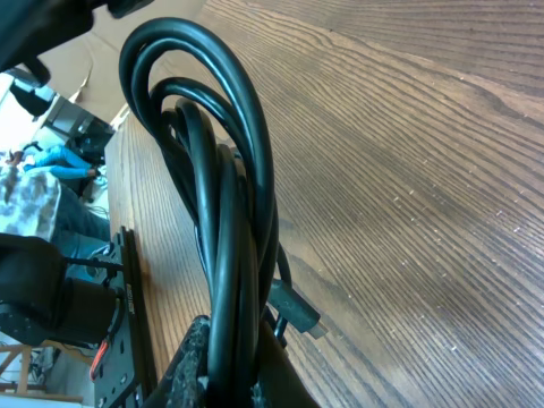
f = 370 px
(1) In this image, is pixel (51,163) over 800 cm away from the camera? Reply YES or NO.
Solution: NO.
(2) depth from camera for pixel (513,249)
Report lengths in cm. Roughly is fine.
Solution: 20 cm.
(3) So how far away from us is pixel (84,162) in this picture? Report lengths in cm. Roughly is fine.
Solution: 340 cm.
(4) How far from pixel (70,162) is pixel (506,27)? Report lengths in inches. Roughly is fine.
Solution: 148 in.
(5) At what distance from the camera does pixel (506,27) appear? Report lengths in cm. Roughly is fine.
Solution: 26 cm.
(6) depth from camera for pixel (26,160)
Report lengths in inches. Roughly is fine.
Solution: 133 in.
